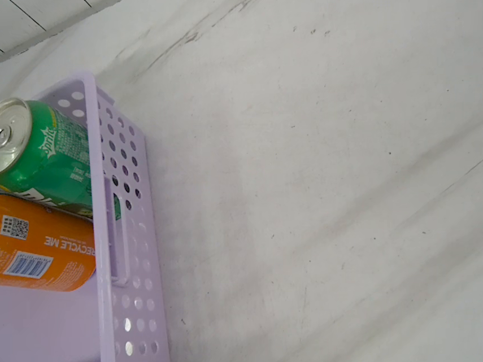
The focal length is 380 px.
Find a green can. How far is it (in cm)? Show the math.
Location: (32, 153)
Edge pixels: (27, 198), (54, 109)
Span in pixels = √((54 - 27)² + (198 - 109)²) = 93 px
Real span ≈ 6.3 cm
Depth = focal length · real span / span in pixels = 380 · 6.3 / 93 = 25.7 cm
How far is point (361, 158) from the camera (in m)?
0.289
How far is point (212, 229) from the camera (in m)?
0.318
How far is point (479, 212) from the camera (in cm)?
25.1
